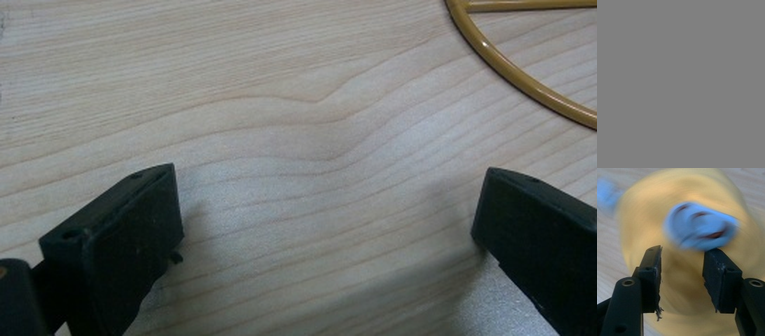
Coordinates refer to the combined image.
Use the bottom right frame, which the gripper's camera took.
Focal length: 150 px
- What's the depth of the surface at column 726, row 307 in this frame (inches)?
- 3.2 inches
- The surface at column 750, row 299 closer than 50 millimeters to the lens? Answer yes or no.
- no
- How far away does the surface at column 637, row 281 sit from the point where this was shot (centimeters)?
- 7.2 centimeters
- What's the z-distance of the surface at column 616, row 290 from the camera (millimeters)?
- 64 millimeters
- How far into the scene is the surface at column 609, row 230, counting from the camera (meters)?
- 0.298 meters
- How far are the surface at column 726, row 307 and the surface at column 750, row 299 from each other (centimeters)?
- 2.1 centimeters
